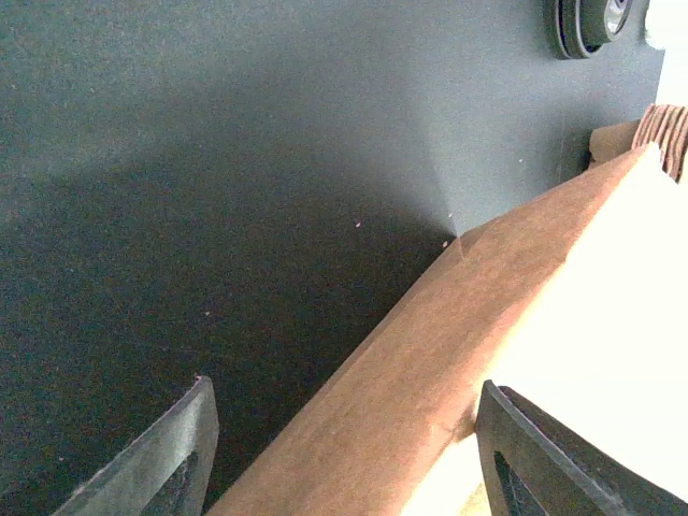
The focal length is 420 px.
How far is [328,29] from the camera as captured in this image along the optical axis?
0.495 feet

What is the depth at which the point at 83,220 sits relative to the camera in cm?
11.1

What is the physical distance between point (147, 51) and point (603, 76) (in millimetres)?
398

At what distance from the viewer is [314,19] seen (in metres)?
0.15

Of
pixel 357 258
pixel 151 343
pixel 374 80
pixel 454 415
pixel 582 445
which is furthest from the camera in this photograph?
pixel 357 258

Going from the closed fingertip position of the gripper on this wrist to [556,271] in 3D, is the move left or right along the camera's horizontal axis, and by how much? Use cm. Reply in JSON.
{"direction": "right", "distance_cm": 6.1}

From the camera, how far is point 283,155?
0.496ft

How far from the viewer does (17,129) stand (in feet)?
0.32

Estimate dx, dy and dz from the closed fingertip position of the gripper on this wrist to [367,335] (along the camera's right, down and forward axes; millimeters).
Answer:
(10, 5, 118)

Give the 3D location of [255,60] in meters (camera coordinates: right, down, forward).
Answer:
(-0.029, -0.064, 0.134)

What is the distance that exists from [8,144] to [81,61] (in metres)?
0.03

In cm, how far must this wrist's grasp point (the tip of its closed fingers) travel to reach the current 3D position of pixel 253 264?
7.4

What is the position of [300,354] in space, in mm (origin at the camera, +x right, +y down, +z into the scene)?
(-19, 40, 183)

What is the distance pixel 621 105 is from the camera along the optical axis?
431mm

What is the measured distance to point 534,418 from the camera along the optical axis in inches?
2.88

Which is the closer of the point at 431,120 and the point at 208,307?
the point at 208,307

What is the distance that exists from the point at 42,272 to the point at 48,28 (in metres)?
0.06

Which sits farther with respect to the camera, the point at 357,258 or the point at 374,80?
the point at 357,258

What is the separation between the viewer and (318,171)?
165 millimetres

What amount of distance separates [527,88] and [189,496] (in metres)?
0.29

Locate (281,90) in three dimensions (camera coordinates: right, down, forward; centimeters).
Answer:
(-2.2, -5.8, 14.4)

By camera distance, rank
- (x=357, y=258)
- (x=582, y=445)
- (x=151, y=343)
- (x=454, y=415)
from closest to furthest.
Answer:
1. (x=582, y=445)
2. (x=454, y=415)
3. (x=151, y=343)
4. (x=357, y=258)

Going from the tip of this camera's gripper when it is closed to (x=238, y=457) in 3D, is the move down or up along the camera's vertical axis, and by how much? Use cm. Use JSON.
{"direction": "down", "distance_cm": 4.7}

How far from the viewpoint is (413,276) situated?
0.758 feet

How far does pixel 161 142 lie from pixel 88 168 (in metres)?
0.02

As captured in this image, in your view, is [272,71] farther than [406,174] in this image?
No
